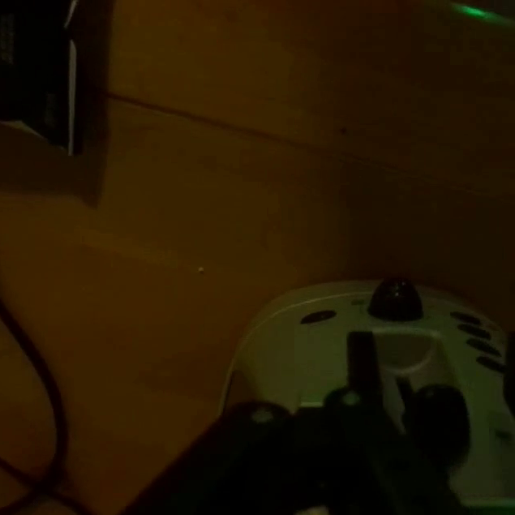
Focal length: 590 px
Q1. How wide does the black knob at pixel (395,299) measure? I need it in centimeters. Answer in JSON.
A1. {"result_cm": 2.4}

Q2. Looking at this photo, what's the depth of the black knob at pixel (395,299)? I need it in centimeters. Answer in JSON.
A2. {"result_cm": 28.2}

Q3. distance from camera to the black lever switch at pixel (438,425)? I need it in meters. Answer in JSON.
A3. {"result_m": 0.203}

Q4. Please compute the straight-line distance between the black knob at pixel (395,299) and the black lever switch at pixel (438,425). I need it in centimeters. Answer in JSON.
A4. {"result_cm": 9.0}

